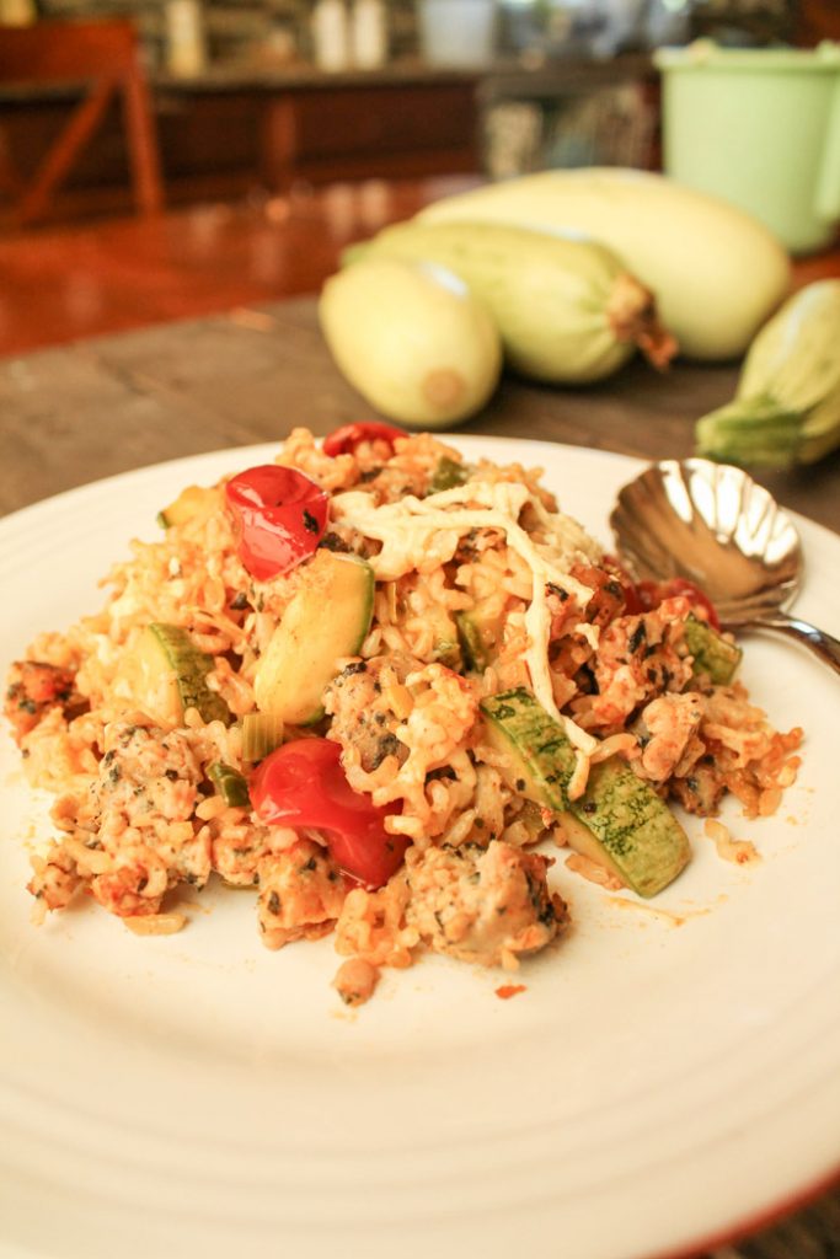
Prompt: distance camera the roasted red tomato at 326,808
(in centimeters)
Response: Around 31.1 cm.

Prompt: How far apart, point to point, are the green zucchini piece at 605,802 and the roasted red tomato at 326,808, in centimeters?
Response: I'd say 5.7 cm.

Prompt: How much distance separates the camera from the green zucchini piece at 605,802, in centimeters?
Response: The depth is 32.1 cm.

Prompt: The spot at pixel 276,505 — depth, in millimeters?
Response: About 339 mm.

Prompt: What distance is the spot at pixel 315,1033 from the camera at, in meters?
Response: Approximately 0.283 m.

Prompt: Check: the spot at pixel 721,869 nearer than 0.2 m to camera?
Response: no

